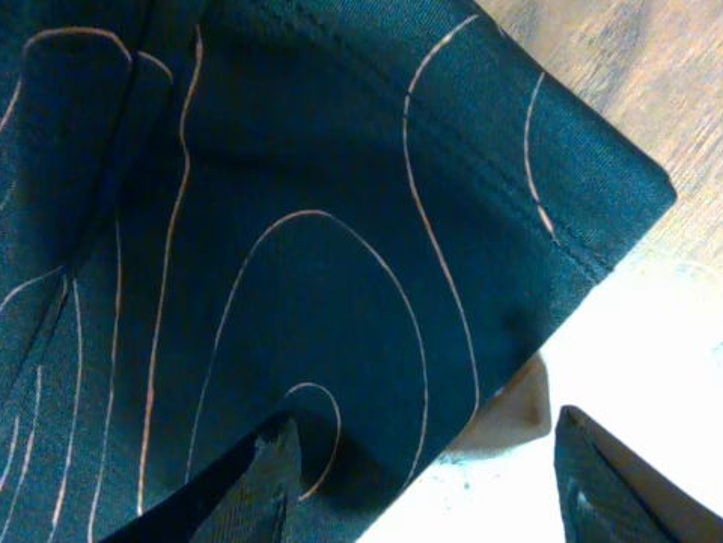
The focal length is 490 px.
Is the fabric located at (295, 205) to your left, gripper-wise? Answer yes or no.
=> Yes
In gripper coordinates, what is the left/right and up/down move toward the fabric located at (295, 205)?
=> 2.3 cm to the left, then 4.5 cm up
